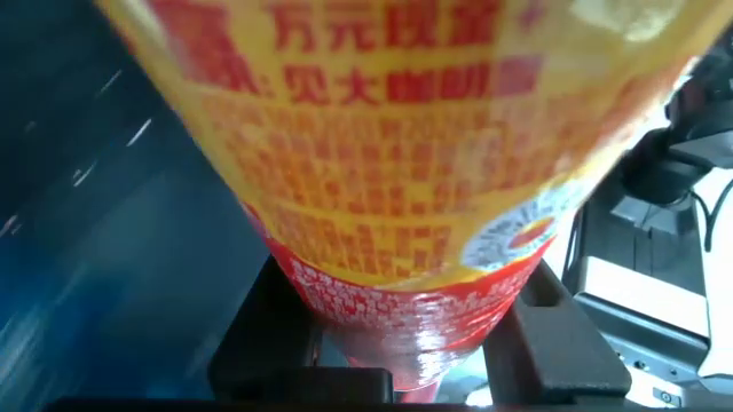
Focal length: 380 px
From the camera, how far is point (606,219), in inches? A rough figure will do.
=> about 16 inches
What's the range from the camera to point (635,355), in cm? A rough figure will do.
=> about 34 centimetres
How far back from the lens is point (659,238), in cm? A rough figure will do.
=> about 40 centimetres
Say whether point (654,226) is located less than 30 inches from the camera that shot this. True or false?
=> true
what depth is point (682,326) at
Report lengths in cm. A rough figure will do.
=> about 34 centimetres
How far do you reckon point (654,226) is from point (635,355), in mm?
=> about 145 millimetres
